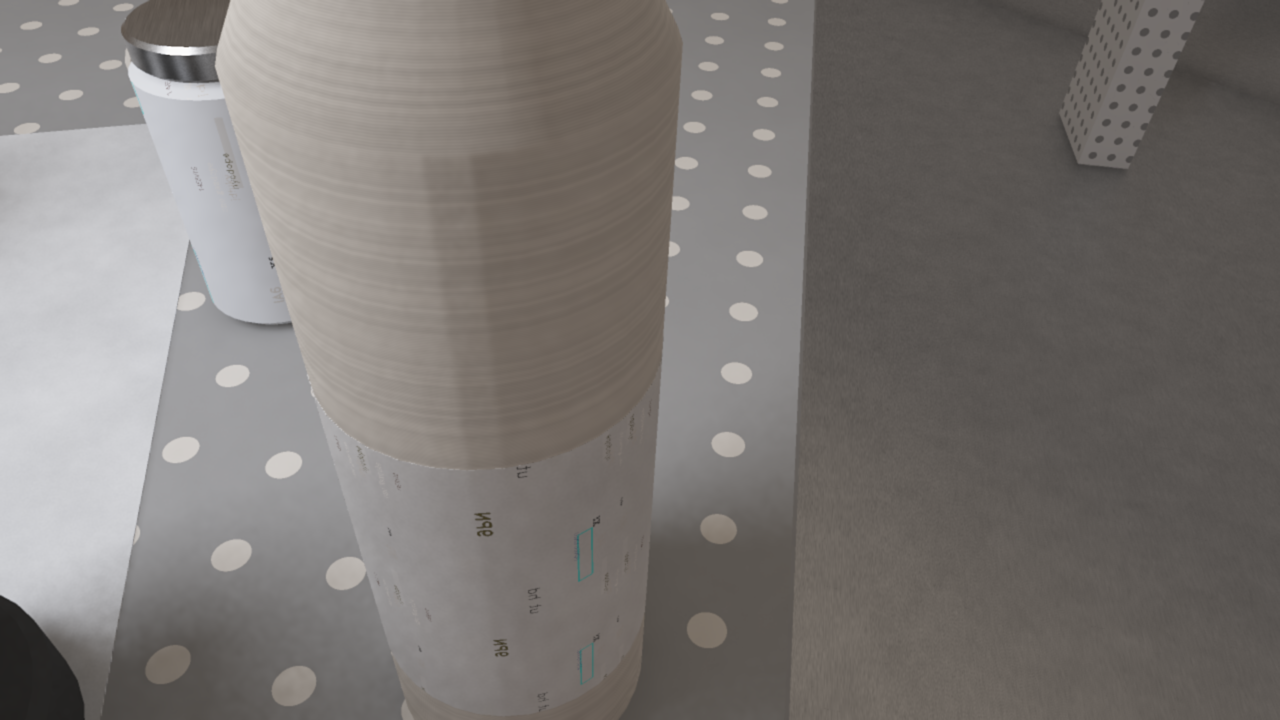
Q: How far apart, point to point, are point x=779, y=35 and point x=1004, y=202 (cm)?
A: 165
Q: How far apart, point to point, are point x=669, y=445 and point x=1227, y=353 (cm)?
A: 182
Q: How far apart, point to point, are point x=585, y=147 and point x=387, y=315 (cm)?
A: 5
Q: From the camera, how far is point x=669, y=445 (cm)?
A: 41
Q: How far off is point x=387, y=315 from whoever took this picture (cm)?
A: 17
